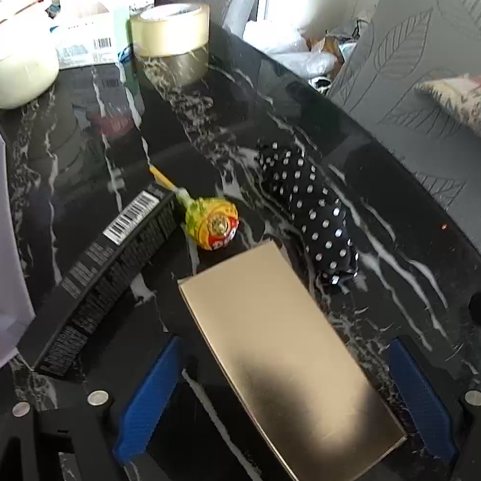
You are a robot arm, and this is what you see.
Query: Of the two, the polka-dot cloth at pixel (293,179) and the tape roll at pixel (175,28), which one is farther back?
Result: the tape roll
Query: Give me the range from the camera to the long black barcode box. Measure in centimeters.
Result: 10.9 cm
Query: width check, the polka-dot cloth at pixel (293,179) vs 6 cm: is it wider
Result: no
